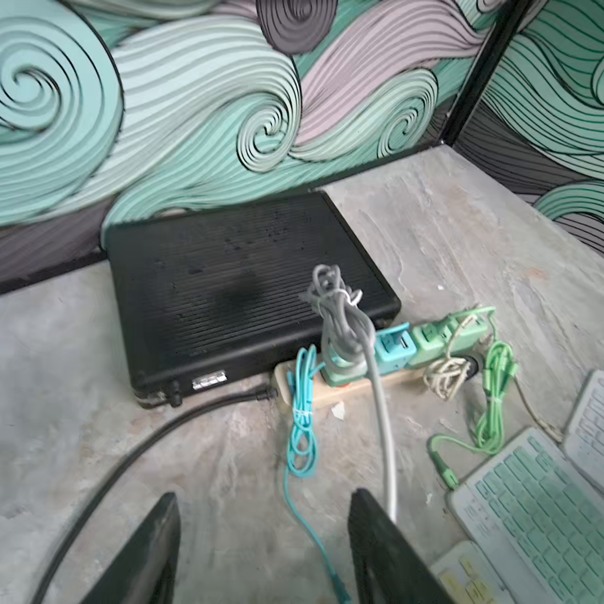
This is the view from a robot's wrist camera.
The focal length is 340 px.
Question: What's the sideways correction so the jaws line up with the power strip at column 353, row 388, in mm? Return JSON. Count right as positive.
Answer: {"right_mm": 94}

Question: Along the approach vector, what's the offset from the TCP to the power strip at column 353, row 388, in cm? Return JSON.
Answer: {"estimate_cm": 22.2}

